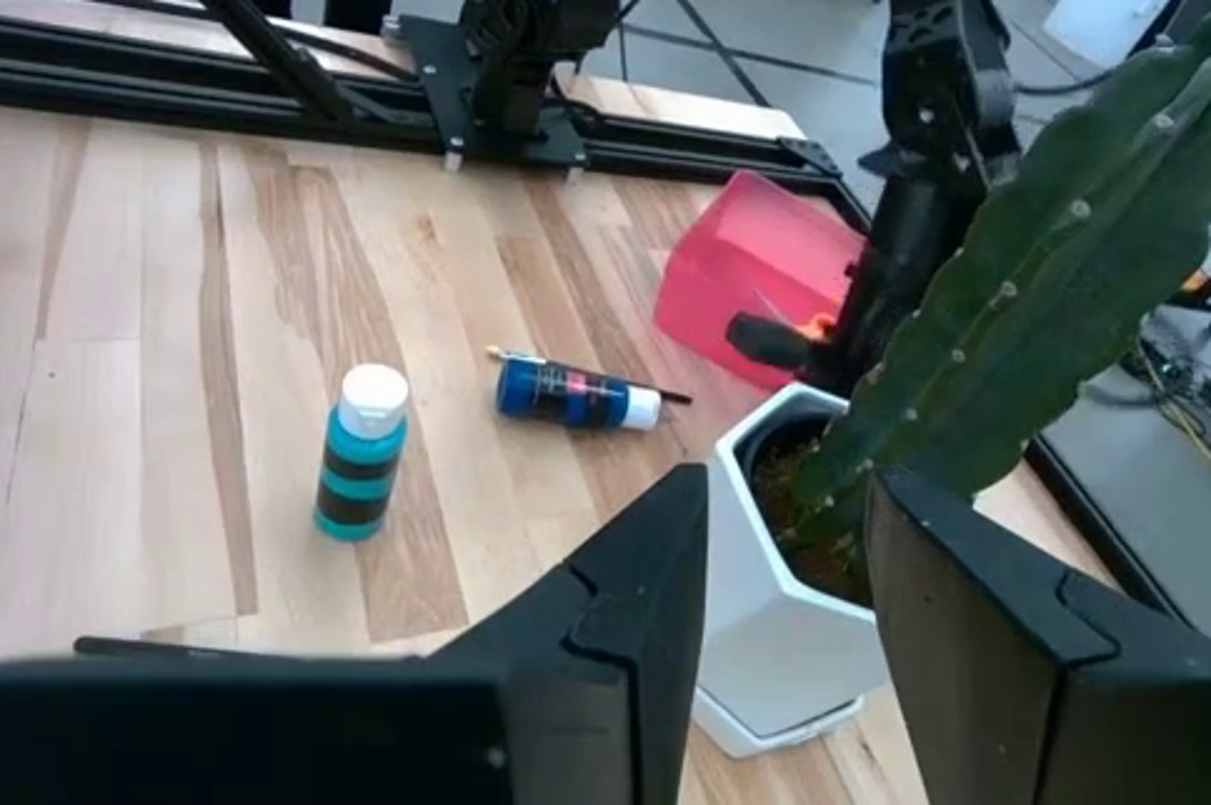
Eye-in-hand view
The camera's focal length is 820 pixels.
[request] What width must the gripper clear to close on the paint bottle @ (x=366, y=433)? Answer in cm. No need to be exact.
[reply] 3 centimetres
